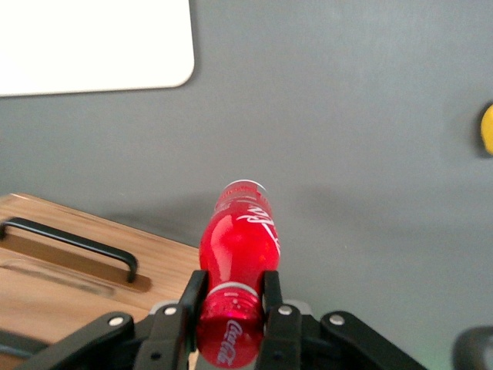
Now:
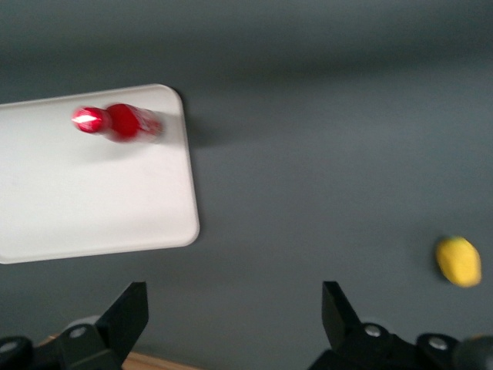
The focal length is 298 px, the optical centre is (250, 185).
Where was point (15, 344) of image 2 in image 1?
on the gripper
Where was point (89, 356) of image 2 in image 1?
on the gripper
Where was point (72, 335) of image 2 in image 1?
on the gripper
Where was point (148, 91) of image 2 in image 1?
out of view
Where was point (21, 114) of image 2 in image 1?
out of view
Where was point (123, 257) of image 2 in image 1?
[101, 100]
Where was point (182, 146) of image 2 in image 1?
out of view
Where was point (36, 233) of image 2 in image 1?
out of view
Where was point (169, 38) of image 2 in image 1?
out of view
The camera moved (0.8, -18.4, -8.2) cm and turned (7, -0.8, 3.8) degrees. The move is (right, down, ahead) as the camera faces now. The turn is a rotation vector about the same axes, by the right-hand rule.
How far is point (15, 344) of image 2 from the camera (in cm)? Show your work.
Same point in image 1: it moves with the camera, so can't triangulate
Depth ≈ 9.4 cm
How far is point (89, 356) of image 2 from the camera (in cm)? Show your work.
Same point in image 1: it moves with the camera, so can't triangulate
Depth ≈ 8.3 cm
